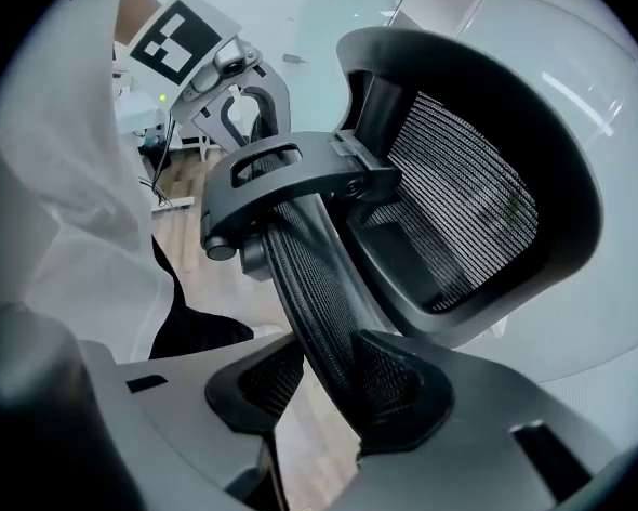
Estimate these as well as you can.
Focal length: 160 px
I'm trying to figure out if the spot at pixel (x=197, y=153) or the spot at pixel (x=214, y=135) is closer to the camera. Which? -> The spot at pixel (x=214, y=135).
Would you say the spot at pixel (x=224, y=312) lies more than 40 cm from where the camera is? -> Yes.
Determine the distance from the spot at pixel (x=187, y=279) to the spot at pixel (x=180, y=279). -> Approximately 4.5 cm.
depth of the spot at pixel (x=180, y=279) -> Approximately 73.0 cm.
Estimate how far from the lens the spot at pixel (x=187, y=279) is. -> Approximately 74.4 cm.
